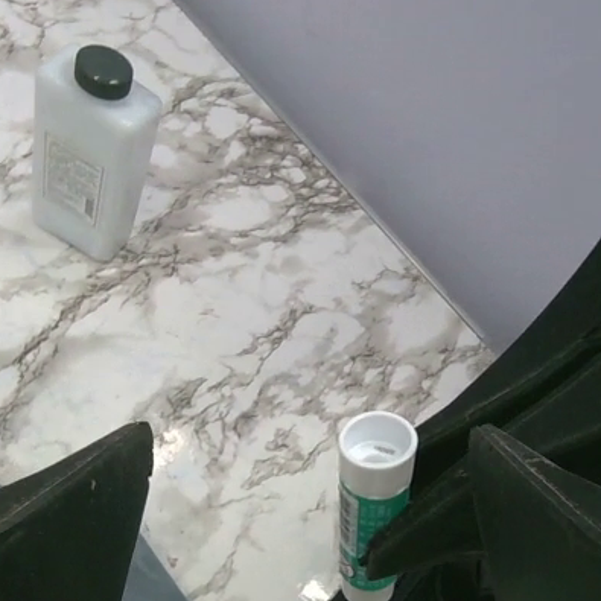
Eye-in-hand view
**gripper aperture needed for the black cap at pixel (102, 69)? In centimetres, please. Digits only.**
3.5

